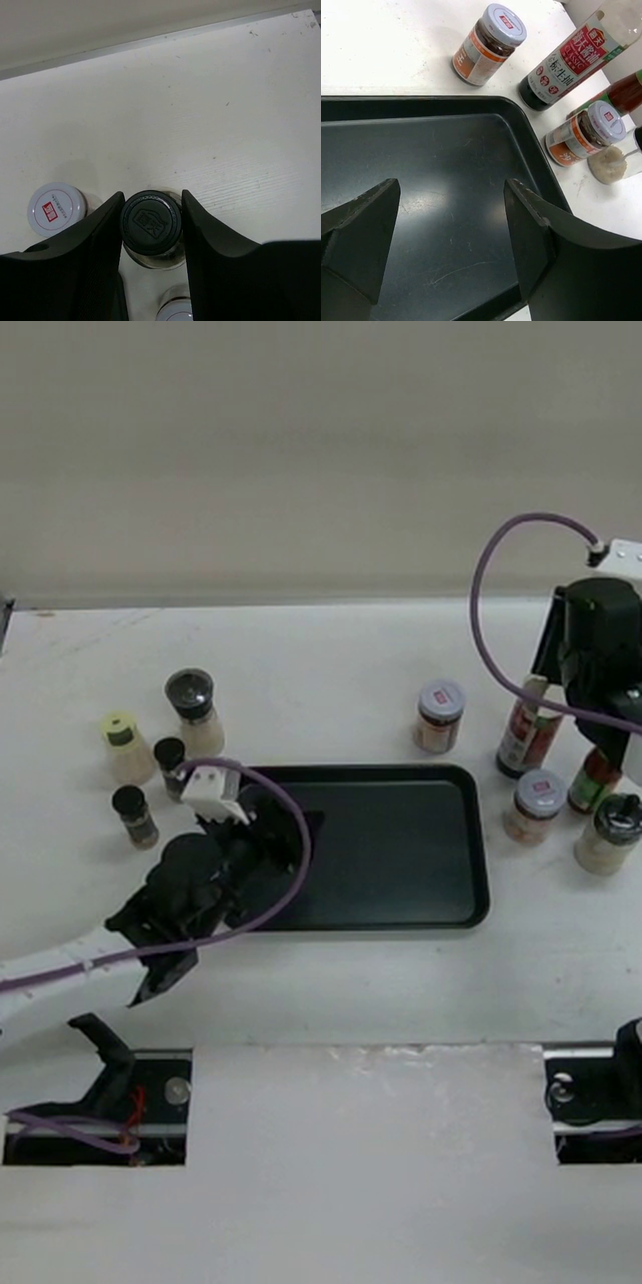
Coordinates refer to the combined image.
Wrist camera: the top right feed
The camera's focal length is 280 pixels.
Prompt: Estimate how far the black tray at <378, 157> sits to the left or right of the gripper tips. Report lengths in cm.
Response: 7.8 cm to the left.

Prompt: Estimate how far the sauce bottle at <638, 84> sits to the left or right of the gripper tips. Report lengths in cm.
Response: 26.4 cm to the right.

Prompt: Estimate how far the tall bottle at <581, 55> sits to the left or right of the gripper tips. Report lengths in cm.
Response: 16.6 cm to the right.

